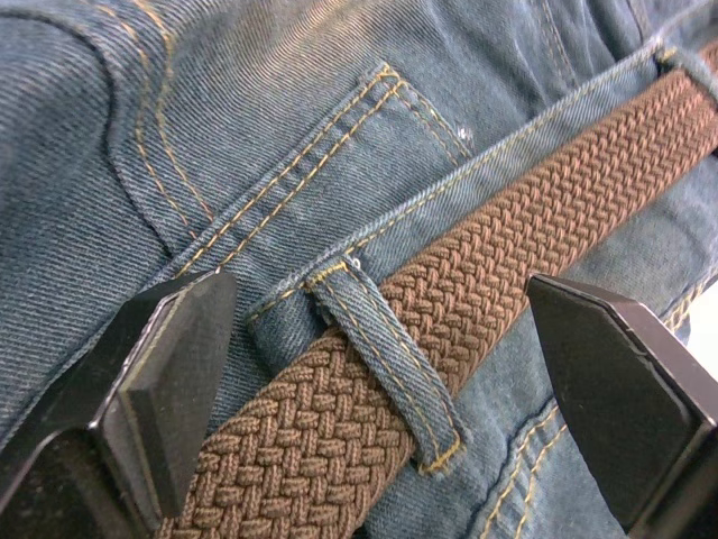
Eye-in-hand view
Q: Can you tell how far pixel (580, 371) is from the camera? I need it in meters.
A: Approximately 0.080 m.
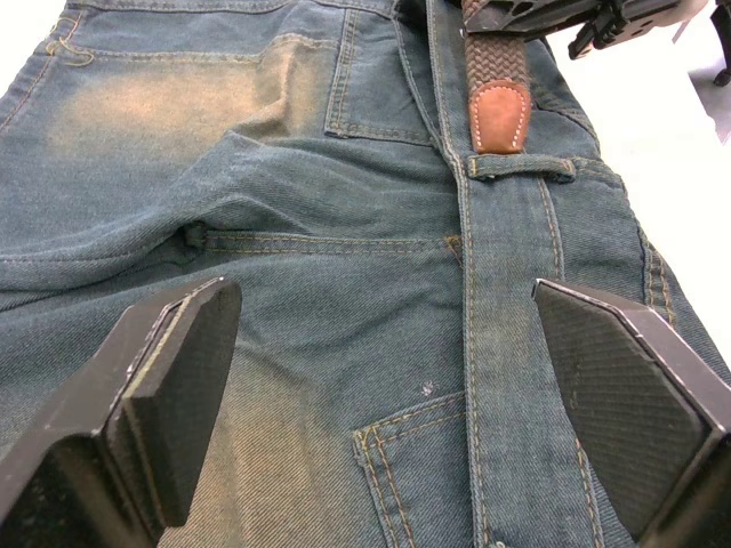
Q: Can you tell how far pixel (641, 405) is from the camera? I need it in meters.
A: Approximately 0.070 m.
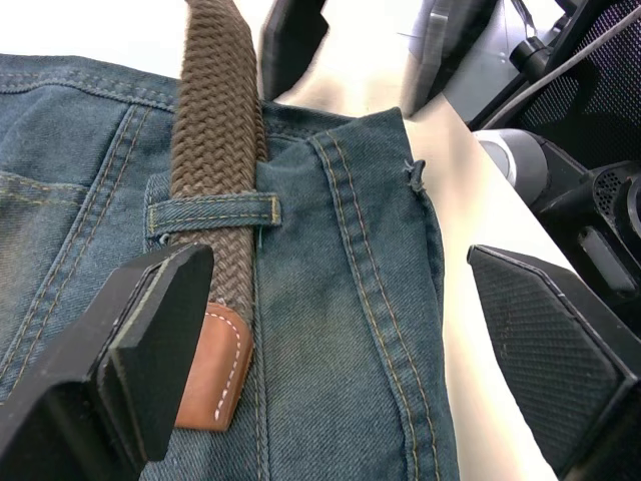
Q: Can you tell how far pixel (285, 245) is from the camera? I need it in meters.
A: Approximately 0.162 m.
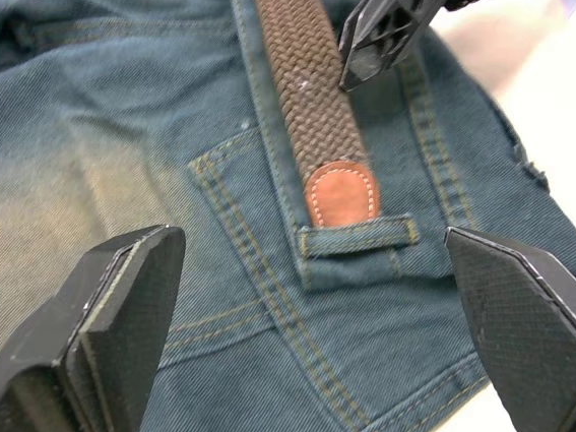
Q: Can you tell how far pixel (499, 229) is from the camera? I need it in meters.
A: Approximately 0.151 m.
